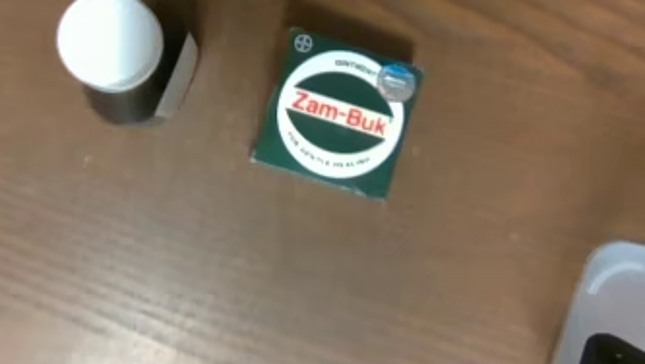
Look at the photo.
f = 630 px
**Question:** Does the spot at [341, 80] fall at a range of less than 500 millimeters from the camera? Reply YES or NO.
**Answer:** YES

**Question:** Find the distance between the spot at [353, 165] and the spot at [512, 320]. Report lengths in millimeters.
**Answer:** 117 millimeters

**Question:** distance from camera to the spot at [310, 223]? Report lengths in millimeters.
**Answer:** 307 millimeters

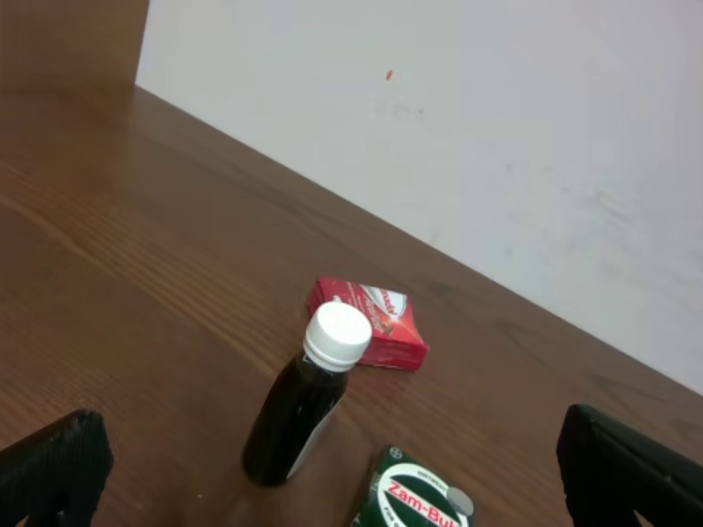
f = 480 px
**Question:** Does the spot at [415, 243] fall at a range of less than 400 millimeters from the camera? Reply YES or NO.
**Answer:** NO

**Question:** Find the distance between the spot at [415, 243] and the spot at [43, 150]. Report lengths in millimeters.
**Answer:** 436 millimeters

**Question:** distance from camera to the spot at [27, 461]? Report lengths in millimeters.
**Answer:** 69 millimeters

